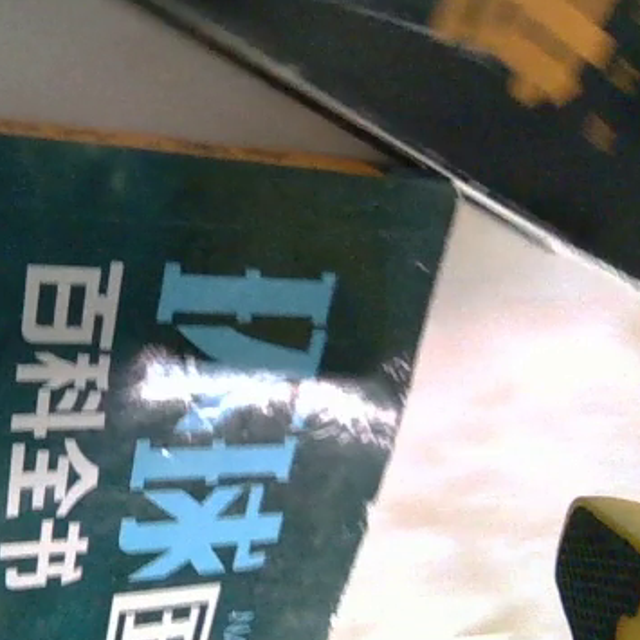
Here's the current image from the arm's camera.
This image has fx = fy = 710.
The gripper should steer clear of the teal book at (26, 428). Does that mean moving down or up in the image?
Down.
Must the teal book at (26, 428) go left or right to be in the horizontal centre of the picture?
Right.
